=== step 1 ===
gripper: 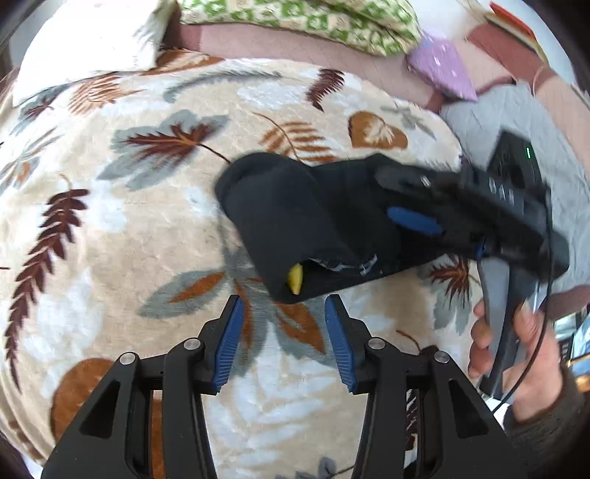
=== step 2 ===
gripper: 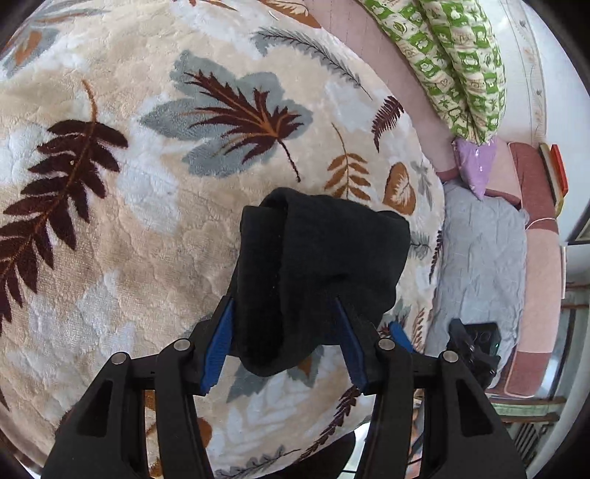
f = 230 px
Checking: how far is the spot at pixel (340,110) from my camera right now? 26.0 centimetres.
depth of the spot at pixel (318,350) 22.0 centimetres.
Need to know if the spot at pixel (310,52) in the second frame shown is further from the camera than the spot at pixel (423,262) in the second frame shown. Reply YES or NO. NO.
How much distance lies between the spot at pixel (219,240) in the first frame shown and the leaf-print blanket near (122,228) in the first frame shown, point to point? 9.0 centimetres.
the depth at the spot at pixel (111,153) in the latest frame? 10.1 centimetres.
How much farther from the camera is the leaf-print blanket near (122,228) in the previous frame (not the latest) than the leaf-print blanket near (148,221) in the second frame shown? 3.9 centimetres.
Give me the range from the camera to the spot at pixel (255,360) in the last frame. 13.1 centimetres.
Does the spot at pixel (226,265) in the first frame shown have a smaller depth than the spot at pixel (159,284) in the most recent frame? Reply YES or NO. NO.
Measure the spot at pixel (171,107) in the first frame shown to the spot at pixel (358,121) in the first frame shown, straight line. 29.3 centimetres.
